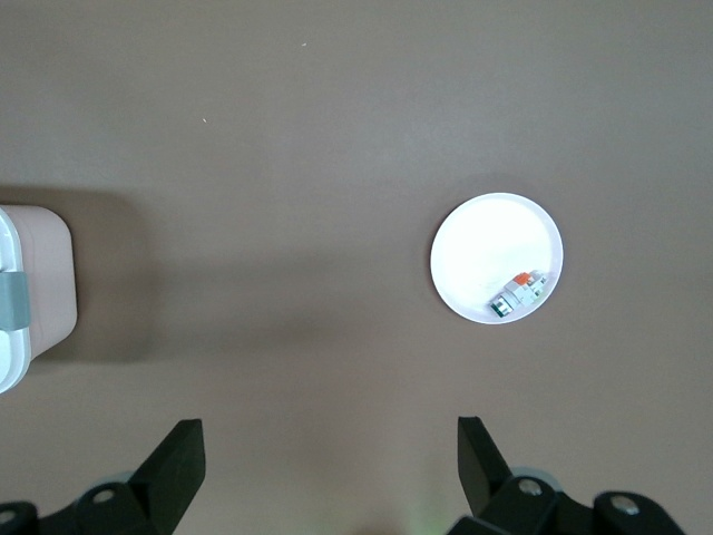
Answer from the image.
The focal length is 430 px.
Taking depth into account, the spot at (103, 331) and the spot at (490, 424) are 23.7 inches apart.
Taking depth into account, the spot at (420, 191) and the spot at (154, 398) are 19.8 inches apart.
Taking depth into account, the spot at (215, 329) and the spot at (272, 501) are 11.6 inches apart.
The camera is separated from the spot at (420, 191) by 23.7 inches.
The photo places the spot at (490, 424) at a depth of 26.0 inches.
The spot at (215, 329) has a depth from the camera of 25.0 inches.
Relative to the camera, the spot at (272, 501) sits at a depth of 26.9 inches.
The spot at (511, 330) sits 25.0 inches from the camera.
